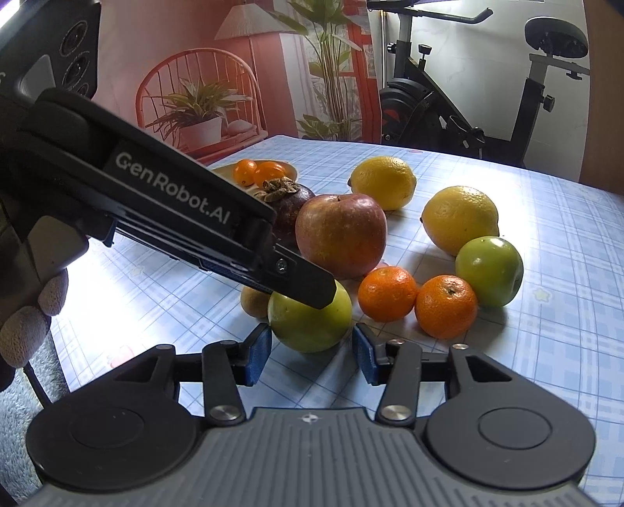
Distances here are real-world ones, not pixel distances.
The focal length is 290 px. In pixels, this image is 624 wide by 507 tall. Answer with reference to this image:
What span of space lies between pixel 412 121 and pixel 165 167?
117.9 cm

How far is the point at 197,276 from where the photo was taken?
9.64 inches

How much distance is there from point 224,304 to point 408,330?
0.131 meters

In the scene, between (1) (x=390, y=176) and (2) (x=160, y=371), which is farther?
(1) (x=390, y=176)

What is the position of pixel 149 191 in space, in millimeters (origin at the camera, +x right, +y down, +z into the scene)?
(-38, -16, 61)

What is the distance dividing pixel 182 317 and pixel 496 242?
223 millimetres

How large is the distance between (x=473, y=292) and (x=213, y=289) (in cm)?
18.7

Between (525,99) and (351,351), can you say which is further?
(525,99)

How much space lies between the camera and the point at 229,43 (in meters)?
0.704

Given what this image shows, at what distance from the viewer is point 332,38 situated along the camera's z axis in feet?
2.732

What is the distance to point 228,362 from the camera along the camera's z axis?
80 millimetres

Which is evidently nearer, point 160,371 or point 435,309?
point 160,371

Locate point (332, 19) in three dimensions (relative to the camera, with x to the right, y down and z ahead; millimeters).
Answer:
(87, -853, 789)

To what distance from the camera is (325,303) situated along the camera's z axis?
5.15 inches

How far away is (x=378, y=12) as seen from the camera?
108.3 centimetres

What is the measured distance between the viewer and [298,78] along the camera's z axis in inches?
34.22

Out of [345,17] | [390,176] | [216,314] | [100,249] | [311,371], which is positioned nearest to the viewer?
[311,371]

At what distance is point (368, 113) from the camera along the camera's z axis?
3.431ft

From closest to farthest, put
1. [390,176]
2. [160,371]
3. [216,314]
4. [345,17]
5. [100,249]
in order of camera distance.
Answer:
[160,371]
[216,314]
[390,176]
[100,249]
[345,17]

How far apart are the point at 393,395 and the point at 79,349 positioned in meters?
0.254

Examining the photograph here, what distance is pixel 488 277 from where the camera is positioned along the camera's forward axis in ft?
0.473

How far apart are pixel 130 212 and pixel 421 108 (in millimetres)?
1148

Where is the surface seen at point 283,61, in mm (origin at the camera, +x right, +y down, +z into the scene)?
(-82, -654, 813)
